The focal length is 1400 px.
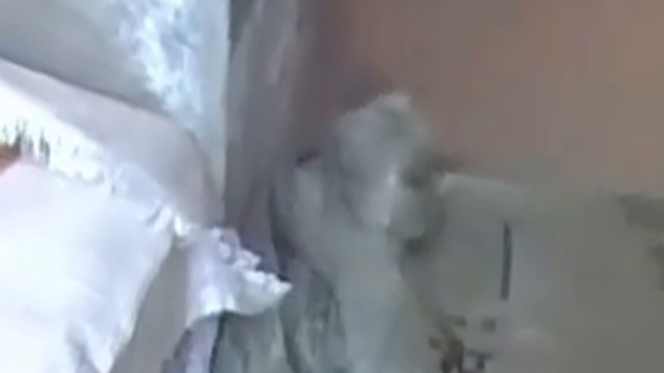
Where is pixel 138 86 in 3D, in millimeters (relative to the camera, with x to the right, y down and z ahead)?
(-85, -44, 616)

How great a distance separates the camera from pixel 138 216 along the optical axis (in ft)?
1.80

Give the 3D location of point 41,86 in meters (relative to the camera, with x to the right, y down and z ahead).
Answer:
(-0.122, -0.043, 0.587)

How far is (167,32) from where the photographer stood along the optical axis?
1.967 ft

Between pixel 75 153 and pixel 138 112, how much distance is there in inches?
2.28

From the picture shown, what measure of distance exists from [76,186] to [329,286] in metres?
0.26

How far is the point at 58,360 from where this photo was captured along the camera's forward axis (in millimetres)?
470

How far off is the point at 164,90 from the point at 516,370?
298 millimetres

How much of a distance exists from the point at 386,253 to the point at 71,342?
1.038 feet

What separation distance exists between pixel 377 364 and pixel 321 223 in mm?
91

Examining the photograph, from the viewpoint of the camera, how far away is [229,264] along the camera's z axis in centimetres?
55.3

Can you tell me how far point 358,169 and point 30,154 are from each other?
0.961 feet

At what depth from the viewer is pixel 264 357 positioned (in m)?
0.73

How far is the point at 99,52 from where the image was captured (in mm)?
606

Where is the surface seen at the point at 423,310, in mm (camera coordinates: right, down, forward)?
(51, 70, 789)

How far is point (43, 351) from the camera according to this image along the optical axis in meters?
0.47

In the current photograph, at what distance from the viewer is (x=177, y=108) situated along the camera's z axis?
61.8 centimetres

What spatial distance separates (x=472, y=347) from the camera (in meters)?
0.81
